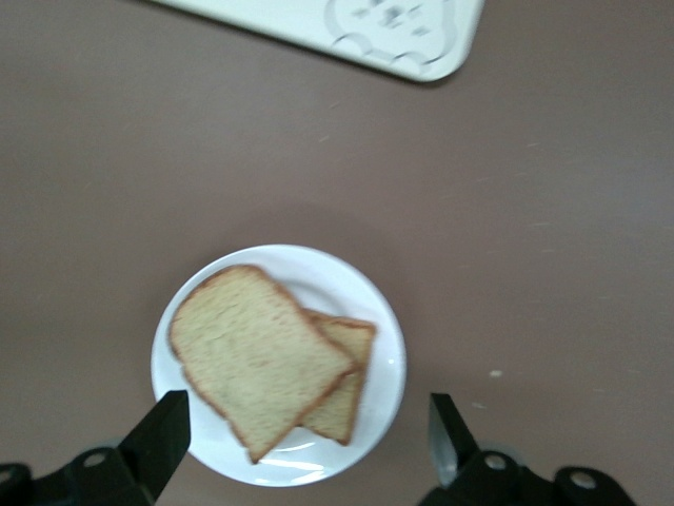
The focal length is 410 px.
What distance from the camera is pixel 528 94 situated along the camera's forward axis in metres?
0.382

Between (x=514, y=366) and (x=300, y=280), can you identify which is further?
(x=514, y=366)

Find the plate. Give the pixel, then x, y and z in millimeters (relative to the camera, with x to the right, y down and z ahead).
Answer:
(381, 316), at (38, 56, 369)

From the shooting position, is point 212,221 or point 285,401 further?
point 212,221

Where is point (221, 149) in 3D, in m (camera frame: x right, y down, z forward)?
(-0.110, -0.099, 0.380)

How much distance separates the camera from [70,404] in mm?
400

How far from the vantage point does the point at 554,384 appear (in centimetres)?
41.0

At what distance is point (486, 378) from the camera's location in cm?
40.8

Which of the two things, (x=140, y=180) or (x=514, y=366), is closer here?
(x=140, y=180)

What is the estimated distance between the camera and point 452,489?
9.1 cm

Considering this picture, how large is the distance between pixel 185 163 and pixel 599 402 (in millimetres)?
474

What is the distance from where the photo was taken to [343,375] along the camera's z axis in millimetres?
350

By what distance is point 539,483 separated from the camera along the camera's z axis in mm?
103

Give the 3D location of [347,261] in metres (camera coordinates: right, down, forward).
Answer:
(0.007, 0.007, 0.394)

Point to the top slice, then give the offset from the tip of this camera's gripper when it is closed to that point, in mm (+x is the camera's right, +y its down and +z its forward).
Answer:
(253, 353), offset (-61, 23, 177)

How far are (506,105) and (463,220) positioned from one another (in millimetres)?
115

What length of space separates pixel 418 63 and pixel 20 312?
1.464ft

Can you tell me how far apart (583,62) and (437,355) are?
31.2 centimetres

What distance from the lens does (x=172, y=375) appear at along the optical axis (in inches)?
14.94
